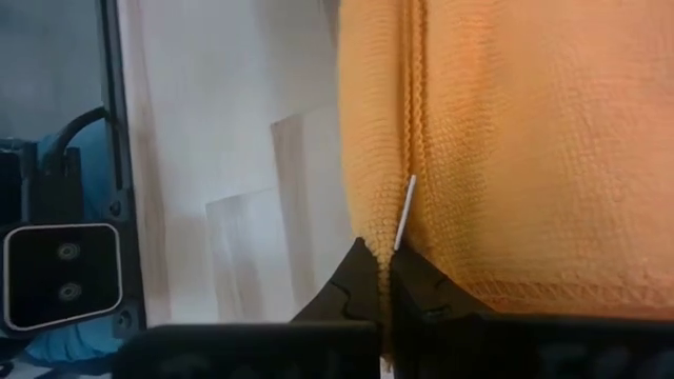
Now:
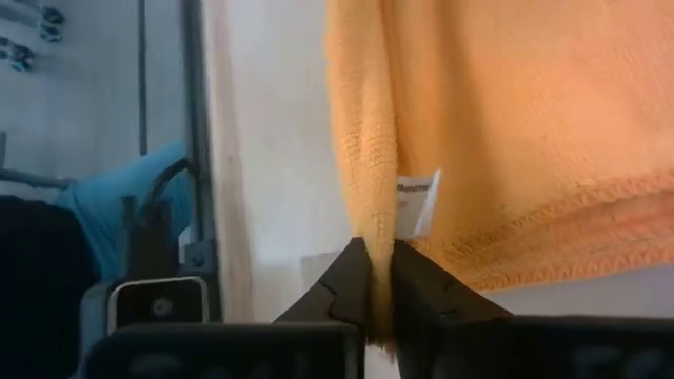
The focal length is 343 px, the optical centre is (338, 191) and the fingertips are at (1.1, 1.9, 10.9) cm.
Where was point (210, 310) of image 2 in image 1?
[122, 255]
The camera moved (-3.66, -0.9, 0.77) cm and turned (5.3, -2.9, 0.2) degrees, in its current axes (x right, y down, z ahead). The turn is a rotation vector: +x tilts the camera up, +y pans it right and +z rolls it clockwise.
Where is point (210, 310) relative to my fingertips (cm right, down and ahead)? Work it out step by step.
Same point in image 1: (122, 255)
Lens distortion: small
Corrected for the turn = (122, 255) rotated by (-5.3, 2.9, -0.2) degrees = (141, 287)
Disparity in x = 141 − 210 = -69 px
Pixels from centre = 141 − 338 = -197 px
Depth = (focal length × move right − pixels from centre × move ahead) / disparity = (343 × (-3.66) − (-197) × 0.77) / (-69) = (-1255.38 − (-151.69)) / (-69) = -1103.69 / (-69) = 16.0 cm
Right of the camera = (x − centre x) × depth / focal length = (210 − 338) × 16.0 / 343 = -6.0 cm
Down from the camera = (y − centre y) × depth / focal length = (310 − 191) × 16.0 / 343 = 5.6 cm
Offset = (right, down, depth) − fingertips = (-6.0, 5.6, 16.0) − (1.1, 1.9, 10.9) = (-7.1, 3.7, 5.1) cm
If I closed now, would that point be between the fingertips? no
